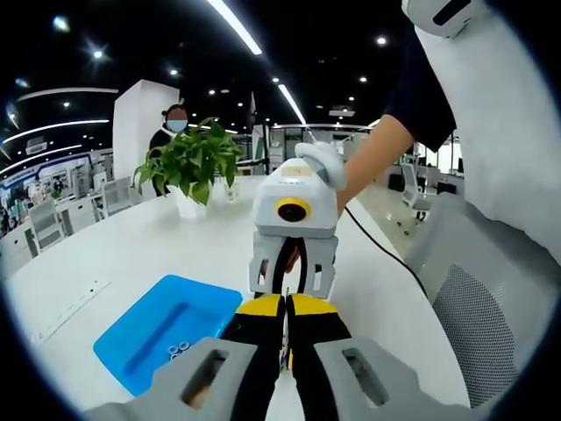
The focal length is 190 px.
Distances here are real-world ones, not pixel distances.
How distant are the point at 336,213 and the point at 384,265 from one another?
0.233m

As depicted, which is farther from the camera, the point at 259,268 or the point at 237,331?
the point at 259,268

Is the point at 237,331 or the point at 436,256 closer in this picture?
the point at 237,331

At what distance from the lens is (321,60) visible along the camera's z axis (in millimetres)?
2652

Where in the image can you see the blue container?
[144, 338]

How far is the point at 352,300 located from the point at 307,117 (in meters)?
5.932

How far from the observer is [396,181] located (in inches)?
182.09

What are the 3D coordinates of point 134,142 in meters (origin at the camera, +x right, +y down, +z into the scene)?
(-2.447, -1.118, 2.132)

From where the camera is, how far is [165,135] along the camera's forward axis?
4.080ft

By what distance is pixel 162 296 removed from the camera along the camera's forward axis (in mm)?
190

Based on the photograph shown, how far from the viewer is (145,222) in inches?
21.97

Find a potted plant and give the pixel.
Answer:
(192, 167)

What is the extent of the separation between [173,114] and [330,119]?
517.4cm

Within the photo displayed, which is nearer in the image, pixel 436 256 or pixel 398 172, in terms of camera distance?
pixel 436 256

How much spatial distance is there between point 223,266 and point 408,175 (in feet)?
8.027

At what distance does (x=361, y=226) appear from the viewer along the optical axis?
0.477 m

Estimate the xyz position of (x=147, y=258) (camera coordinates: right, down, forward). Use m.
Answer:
(-0.316, 0.109, 0.333)

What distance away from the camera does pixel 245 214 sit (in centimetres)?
62.7

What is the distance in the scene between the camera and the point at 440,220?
26.0cm
